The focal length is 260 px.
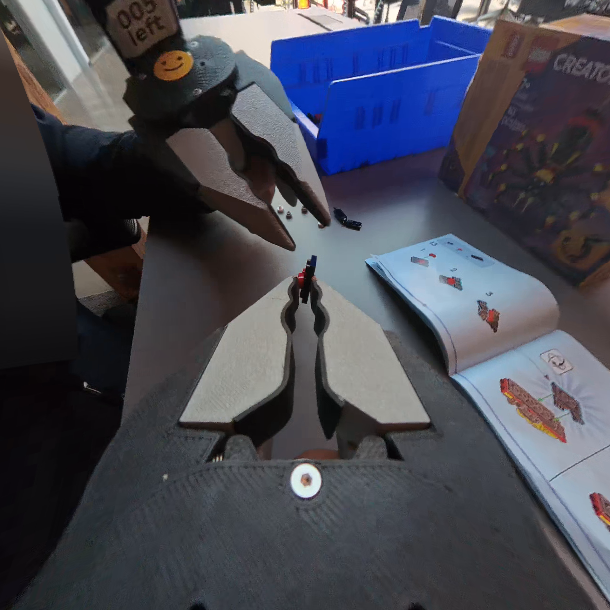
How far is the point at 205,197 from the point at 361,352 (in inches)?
4.99

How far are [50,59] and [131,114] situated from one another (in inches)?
61.64

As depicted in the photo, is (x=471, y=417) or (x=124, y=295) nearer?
(x=471, y=417)

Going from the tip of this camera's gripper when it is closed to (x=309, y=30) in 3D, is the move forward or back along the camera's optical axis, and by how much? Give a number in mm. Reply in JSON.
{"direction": "forward", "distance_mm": 872}

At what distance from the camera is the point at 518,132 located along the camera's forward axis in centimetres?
22.9

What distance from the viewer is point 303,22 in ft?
3.684

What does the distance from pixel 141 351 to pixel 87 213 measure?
0.746 feet

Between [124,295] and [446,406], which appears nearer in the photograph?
[446,406]

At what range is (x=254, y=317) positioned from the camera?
102mm

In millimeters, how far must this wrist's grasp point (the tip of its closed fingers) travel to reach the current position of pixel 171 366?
130

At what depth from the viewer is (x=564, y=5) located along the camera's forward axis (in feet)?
4.690

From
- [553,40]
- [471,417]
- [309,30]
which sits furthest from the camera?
[309,30]

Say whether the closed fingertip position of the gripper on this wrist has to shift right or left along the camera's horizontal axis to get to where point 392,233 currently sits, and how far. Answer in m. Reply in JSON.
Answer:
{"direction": "right", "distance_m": 0.096}

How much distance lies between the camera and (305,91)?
424 mm

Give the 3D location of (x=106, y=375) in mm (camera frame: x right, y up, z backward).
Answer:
(-196, -69, -253)

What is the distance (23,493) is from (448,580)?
0.847 feet

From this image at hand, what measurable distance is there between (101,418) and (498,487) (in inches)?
11.19

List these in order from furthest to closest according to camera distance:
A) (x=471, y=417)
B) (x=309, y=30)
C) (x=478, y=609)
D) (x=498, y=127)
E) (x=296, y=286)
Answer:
1. (x=309, y=30)
2. (x=498, y=127)
3. (x=296, y=286)
4. (x=471, y=417)
5. (x=478, y=609)

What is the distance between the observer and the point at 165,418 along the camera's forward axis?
0.065m

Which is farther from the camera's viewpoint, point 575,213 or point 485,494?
point 575,213

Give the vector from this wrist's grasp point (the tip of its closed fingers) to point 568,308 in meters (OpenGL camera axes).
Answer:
(0.222, -0.017, -0.062)

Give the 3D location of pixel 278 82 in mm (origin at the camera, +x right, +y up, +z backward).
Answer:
(-17, 140, -161)

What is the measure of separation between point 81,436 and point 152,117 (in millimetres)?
242

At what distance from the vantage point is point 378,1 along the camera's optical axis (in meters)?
2.767

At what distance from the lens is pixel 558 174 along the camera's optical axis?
0.212m

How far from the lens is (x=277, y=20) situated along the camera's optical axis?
113.6 centimetres

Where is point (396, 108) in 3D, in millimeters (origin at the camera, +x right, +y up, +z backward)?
(108, 233, -304)
